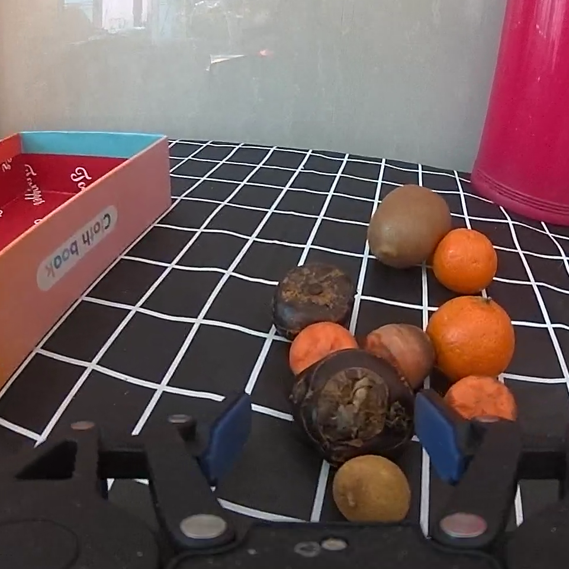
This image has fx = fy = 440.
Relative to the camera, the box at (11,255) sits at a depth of 15.8 cm.
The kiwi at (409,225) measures 4.3 cm across.
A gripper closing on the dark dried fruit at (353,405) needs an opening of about 4.1 cm.
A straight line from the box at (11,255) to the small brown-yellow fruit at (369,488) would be 17.6 cm long.
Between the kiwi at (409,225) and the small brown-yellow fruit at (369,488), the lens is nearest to the small brown-yellow fruit.
